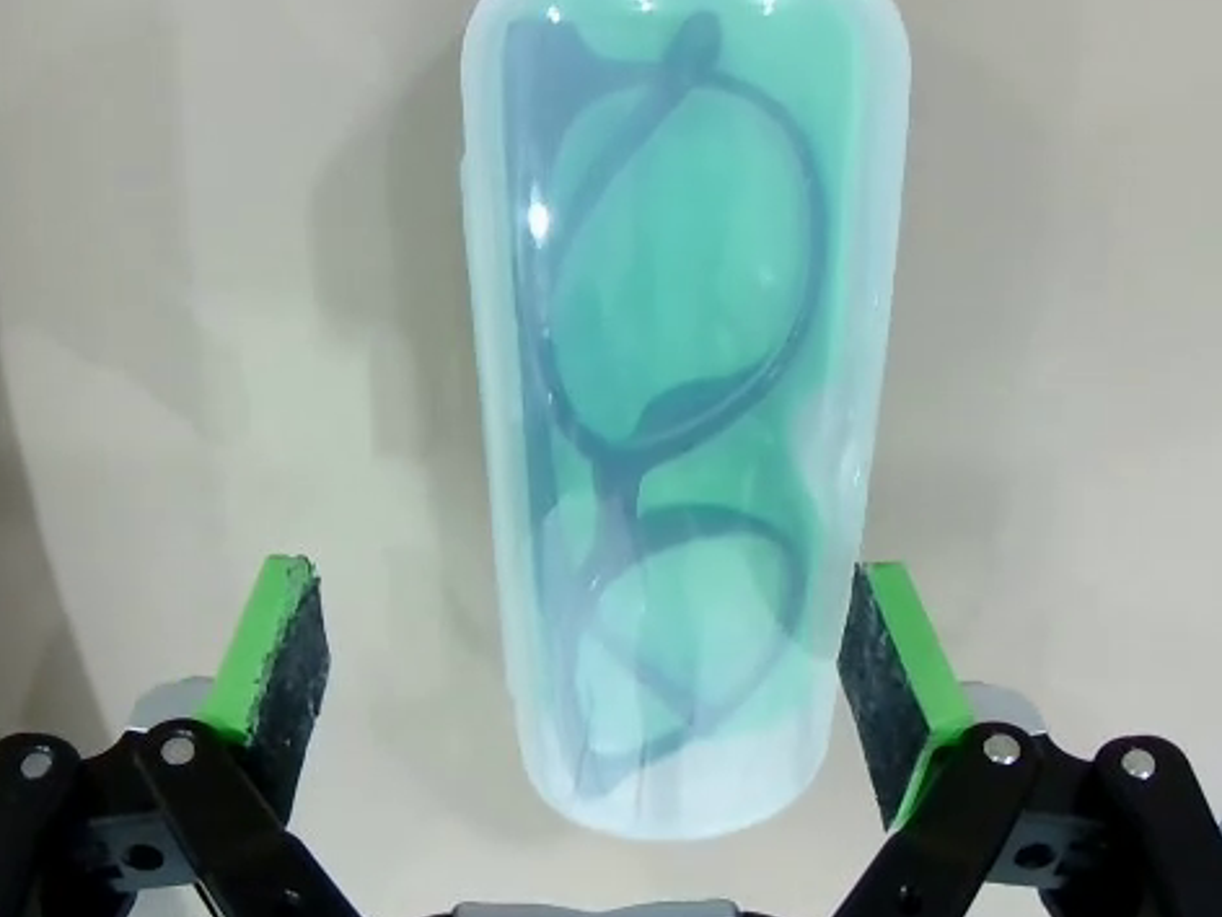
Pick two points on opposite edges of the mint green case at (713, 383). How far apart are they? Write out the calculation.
Physical span ≈ 6.6 cm
Endpoints: (482, 383), (878, 383)
Span in the image = 878 - 482 = 396 px
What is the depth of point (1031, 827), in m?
0.087
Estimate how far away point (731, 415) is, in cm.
14.4
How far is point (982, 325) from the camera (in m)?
0.162
